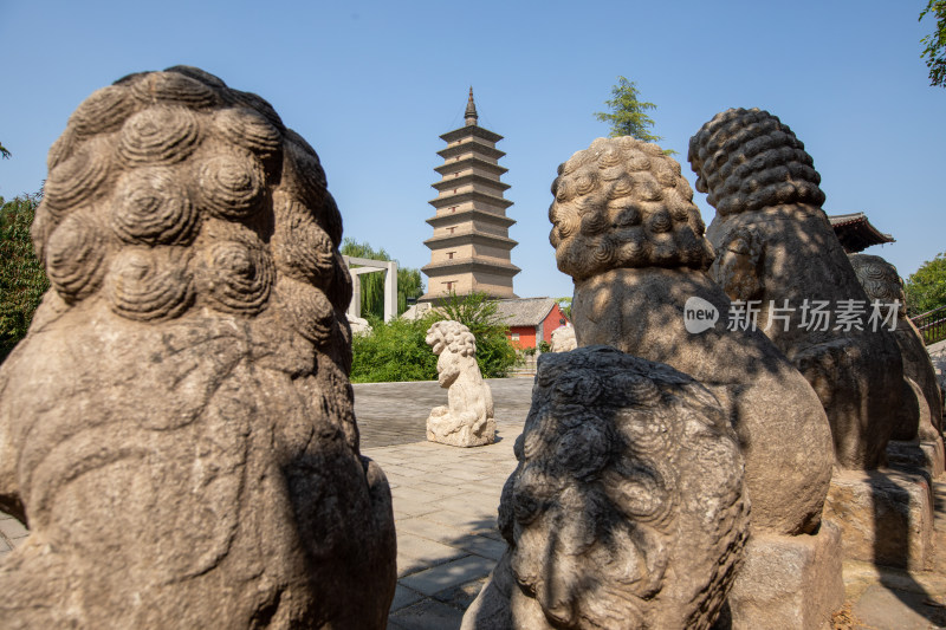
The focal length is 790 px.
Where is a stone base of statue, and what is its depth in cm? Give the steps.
Location: (883, 517)
Opposite edges: (831, 479), (932, 551)
Size in the image = √((932 − 831)² + (551 − 479)²) = 124 px
True size ≈ 59.7 cm
Depth = focal length × true size / size in the image = 790 × 59.7 / 124 = 380.3 cm
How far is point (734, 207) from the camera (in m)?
4.15
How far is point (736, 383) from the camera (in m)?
3.29
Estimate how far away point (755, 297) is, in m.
3.98
